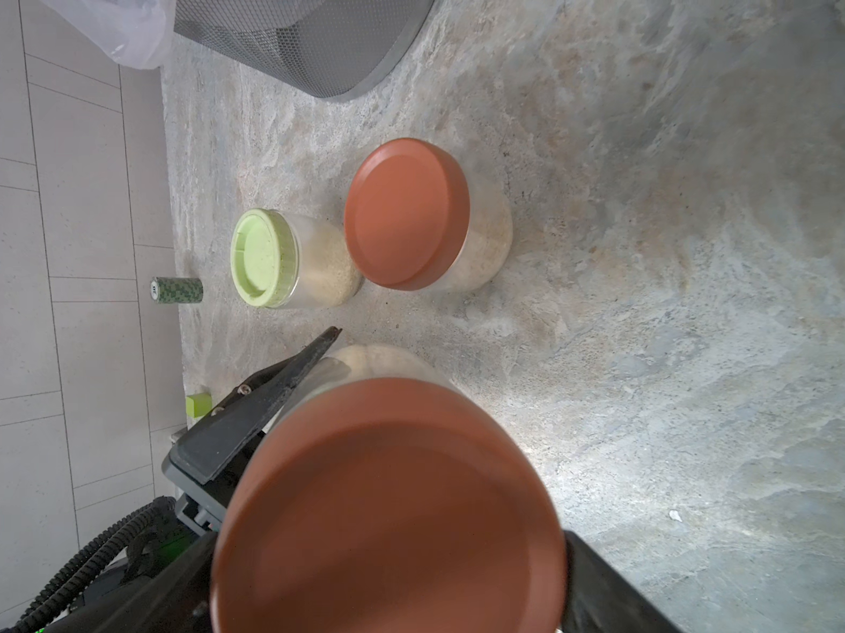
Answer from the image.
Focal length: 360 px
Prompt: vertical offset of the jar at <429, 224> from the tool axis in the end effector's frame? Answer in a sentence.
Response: In the eye-in-hand camera, the up/down gap between the gripper's aim and the jar at <429, 224> is 5.2 cm up.

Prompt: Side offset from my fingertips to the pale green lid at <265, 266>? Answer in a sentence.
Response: To be in line with the pale green lid at <265, 266>, the fingertips should slide 11.0 cm to the left.

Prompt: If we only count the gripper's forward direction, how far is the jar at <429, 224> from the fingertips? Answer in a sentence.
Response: Only counting the approach direction, the jar at <429, 224> is forward of the fingertip plane by 14.9 cm.

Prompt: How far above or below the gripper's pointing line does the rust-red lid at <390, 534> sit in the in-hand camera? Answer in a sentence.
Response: From the hand camera's perspective, the rust-red lid at <390, 534> is offset from the gripper centerline by 1.8 cm up.

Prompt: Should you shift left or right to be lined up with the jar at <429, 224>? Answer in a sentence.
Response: To reach the jar at <429, 224>, the hand has to go right.

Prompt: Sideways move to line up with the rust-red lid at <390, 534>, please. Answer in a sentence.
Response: The horizontal offset in the image from the tool tip to the rust-red lid at <390, 534> is 0.1 cm to the right.

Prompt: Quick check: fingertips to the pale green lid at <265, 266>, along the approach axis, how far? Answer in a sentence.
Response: Along the tool axis, the pale green lid at <265, 266> sits beyond the tool tip by 25.7 cm.

